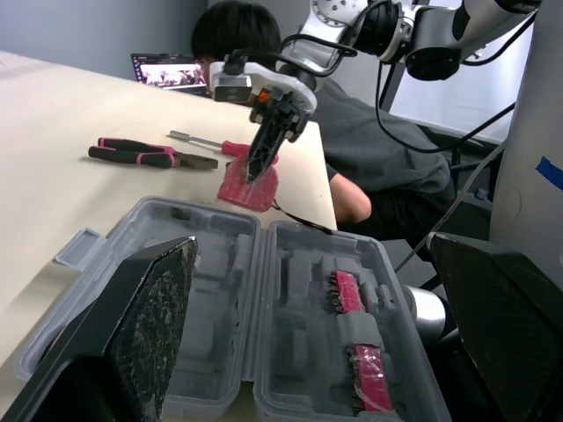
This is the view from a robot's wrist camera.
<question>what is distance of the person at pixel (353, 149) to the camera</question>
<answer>Depth: 85.4 centimetres.</answer>
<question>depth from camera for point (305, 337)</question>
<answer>Roughly 23.7 centimetres from the viewpoint.</answer>
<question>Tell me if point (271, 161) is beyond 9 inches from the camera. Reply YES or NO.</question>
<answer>YES</answer>
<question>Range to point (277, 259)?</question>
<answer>I'd say 30.1 centimetres.</answer>
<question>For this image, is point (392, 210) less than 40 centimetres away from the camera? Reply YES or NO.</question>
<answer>NO</answer>
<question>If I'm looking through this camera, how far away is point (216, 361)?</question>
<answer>The depth is 20.8 centimetres.</answer>
